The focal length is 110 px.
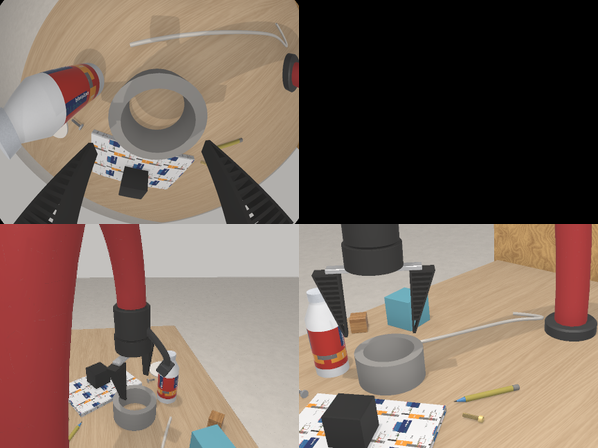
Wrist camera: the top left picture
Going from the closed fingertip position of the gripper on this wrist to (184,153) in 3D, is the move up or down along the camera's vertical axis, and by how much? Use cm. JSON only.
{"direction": "down", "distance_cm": 4.6}

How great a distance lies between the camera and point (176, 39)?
115 mm

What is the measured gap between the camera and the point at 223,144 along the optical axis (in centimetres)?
18.0

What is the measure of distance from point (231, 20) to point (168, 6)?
91 millimetres

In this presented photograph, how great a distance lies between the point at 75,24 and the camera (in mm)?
102

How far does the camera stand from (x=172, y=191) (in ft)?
0.88

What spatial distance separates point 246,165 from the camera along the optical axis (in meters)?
0.23

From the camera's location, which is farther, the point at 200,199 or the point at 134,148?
the point at 200,199

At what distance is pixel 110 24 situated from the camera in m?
0.11

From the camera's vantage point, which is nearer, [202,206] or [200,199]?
[200,199]

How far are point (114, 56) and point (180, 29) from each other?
0.290ft

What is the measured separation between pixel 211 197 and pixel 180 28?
1.775 feet

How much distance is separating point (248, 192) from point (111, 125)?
0.13 m

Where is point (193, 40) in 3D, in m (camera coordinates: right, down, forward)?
(0.054, -0.087, 0.114)

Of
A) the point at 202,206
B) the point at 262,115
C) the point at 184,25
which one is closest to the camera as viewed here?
the point at 184,25

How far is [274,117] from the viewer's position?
0.515ft

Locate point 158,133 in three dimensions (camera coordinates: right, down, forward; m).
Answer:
(0.013, 0.031, 0.162)

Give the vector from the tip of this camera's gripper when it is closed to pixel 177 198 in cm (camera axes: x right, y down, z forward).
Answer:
(9.4, 26.2, 21.3)

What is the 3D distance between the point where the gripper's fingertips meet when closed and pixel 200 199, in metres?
0.44

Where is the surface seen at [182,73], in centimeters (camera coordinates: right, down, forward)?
(4.2, -4.8, 13.4)

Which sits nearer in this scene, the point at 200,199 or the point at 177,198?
the point at 177,198

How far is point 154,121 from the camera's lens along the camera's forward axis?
166 millimetres

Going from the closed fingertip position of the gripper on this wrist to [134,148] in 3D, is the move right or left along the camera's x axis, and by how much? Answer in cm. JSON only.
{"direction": "left", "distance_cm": 1.8}

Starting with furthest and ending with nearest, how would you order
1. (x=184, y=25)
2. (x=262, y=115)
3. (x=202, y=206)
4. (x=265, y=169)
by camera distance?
(x=202, y=206) > (x=265, y=169) > (x=262, y=115) > (x=184, y=25)

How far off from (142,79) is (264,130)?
0.30 meters

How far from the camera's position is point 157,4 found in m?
0.09

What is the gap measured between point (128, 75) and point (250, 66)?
18.9 cm
